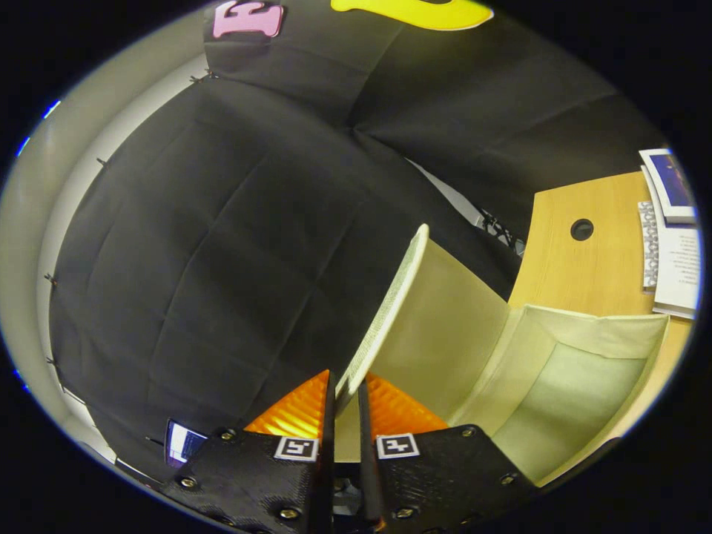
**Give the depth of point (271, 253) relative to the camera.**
25.9 in.

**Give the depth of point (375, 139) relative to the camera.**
28.2 in.

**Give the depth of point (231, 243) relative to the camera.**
24.9 in.

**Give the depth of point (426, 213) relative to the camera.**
29.0 in.

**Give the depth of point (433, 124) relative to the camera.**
20.8 in.

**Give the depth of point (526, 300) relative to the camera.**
15.8 in.

